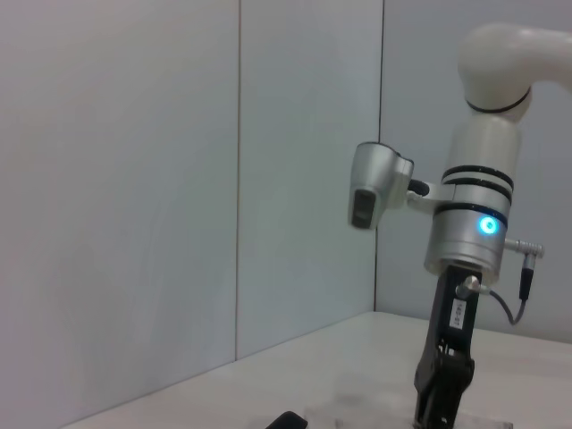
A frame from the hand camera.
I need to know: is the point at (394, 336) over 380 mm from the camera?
Yes
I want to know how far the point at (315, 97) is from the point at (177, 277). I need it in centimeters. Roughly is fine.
36 cm
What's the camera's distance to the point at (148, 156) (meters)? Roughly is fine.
0.56 m
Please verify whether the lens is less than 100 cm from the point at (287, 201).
Yes
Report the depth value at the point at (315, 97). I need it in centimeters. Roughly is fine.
81 cm
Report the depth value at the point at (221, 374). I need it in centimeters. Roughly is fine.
65 cm
